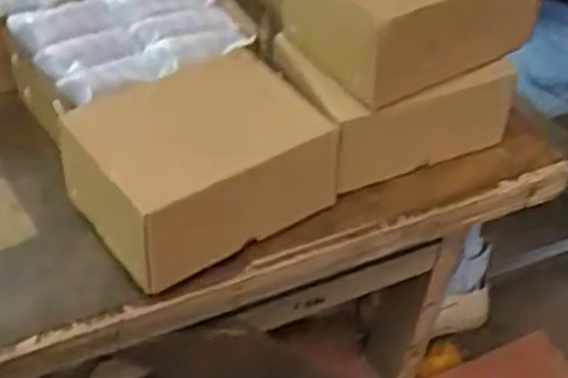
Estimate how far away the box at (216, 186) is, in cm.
73.5
